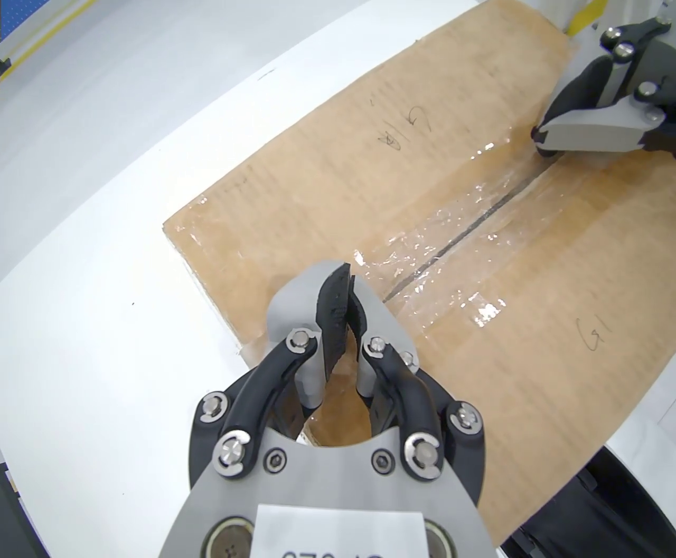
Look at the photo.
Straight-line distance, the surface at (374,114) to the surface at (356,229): 0.077m.
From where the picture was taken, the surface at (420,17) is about 0.375m away.
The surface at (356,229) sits 0.141m from the camera.
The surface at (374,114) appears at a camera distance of 0.154m.
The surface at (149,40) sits 1.315m from the camera.
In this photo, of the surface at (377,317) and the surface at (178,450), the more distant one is the surface at (178,450).
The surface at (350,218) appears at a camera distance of 0.142m.
